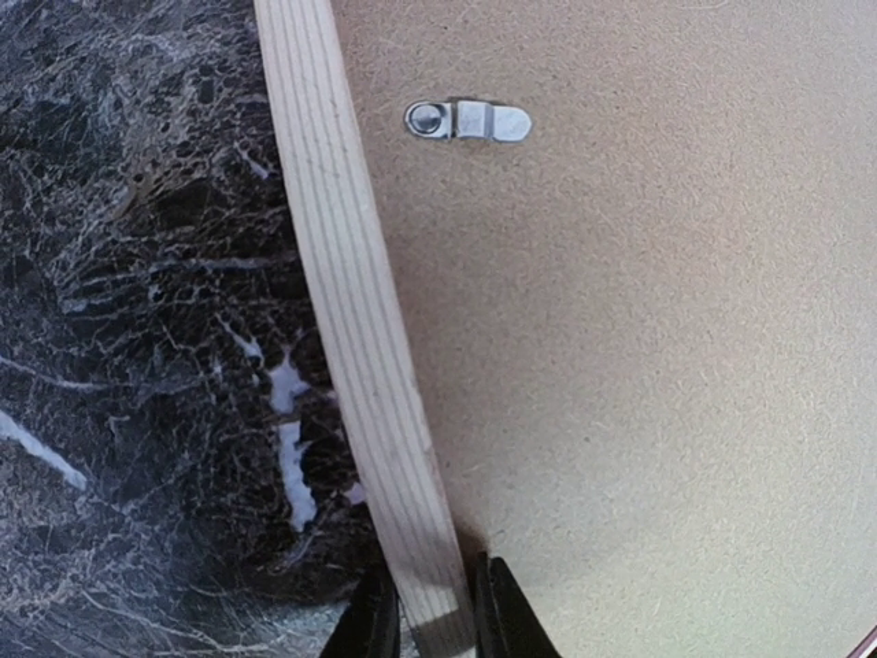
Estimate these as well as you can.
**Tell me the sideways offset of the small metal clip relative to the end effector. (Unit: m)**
0.006 meters to the right, more or less.

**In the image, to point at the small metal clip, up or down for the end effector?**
Up.

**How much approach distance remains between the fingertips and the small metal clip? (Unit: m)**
Around 0.040 meters to go.

